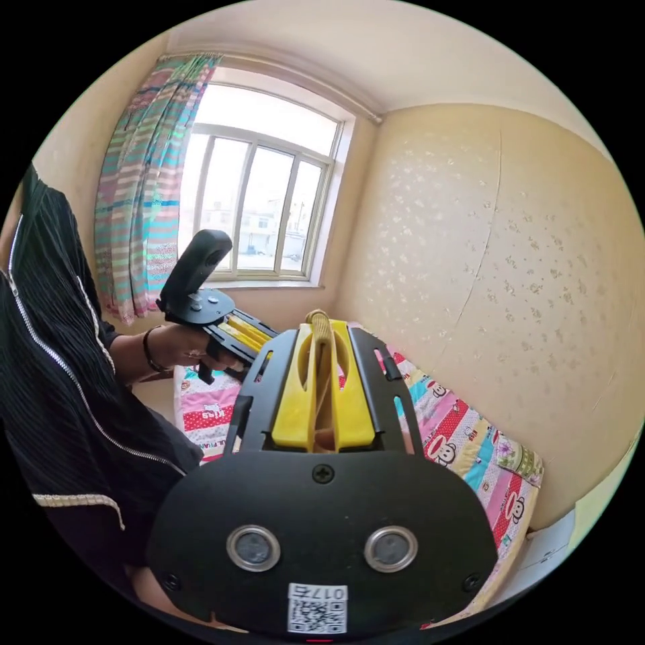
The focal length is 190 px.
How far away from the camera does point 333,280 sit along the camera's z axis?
2.337 metres

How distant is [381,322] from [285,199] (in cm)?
170.7

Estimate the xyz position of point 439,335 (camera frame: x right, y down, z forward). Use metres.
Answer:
(1.012, 0.067, 1.403)

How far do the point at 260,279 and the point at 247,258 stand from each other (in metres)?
0.278

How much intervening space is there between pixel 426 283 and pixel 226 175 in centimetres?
211.1

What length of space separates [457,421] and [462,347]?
1.917 feet

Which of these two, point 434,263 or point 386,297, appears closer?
point 434,263

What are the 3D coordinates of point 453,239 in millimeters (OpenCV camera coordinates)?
(1064, -704, 1162)

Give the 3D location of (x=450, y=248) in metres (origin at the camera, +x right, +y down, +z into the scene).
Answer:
(1.045, -0.639, 1.203)

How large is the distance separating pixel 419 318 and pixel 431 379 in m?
0.559

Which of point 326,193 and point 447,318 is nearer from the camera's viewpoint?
point 447,318

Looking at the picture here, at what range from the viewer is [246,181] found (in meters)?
1.410

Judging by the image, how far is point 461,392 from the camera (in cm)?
124.6

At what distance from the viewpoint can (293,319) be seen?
228.7 cm

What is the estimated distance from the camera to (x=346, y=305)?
2.355 m

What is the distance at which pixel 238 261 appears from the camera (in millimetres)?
1839

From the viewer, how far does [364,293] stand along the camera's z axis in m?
2.080

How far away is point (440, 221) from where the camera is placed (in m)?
1.220

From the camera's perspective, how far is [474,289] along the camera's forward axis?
1.100 metres

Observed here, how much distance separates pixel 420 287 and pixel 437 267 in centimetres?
24.6

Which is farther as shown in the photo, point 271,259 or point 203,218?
point 271,259
